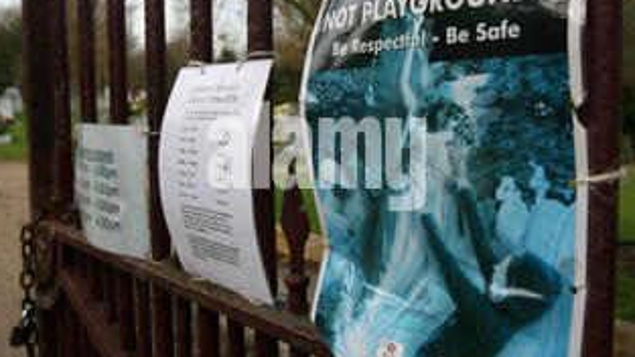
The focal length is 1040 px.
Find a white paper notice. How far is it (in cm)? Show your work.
Position in the image: (216, 173)
Edge pixels: (212, 65), (222, 284)
Size in the image = sqrt((222 - 212)^2 + (284 - 65)^2) = 219 px
True size ≈ 30.5 cm
Distance = focal length * true size / size in the image = 1040 * 30.5 / 219 = 144.8 cm
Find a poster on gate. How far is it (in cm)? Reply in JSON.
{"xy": [455, 169], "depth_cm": 114.3}
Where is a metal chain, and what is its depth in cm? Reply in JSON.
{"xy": [29, 315], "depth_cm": 227.7}
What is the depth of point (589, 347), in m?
1.092
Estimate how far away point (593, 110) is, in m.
1.079
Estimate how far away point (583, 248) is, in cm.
107.3
